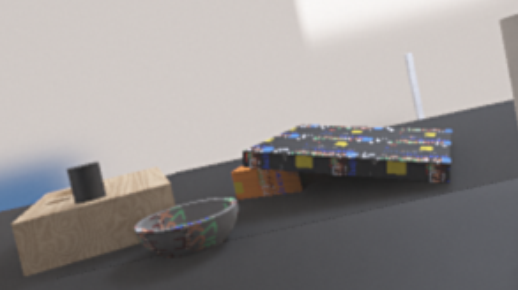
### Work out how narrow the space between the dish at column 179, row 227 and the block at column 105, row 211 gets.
1 cm

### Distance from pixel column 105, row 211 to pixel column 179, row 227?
7 cm

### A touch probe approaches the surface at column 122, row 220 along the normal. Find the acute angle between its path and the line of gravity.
90°

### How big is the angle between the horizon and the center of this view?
6°

